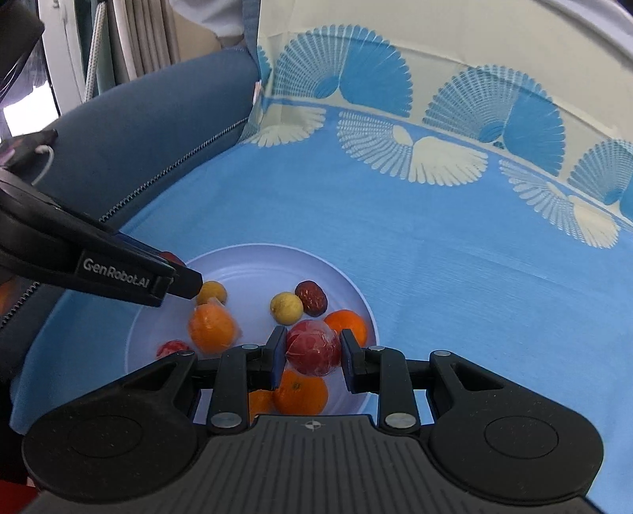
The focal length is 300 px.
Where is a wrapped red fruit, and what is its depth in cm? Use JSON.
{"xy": [313, 351], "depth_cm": 12.6}
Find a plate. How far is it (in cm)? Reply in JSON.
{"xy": [356, 301], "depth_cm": 23.9}
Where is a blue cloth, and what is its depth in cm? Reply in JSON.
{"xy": [454, 256], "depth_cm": 30.3}
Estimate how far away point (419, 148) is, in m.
0.456
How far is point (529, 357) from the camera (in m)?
0.213
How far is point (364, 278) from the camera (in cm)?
28.8
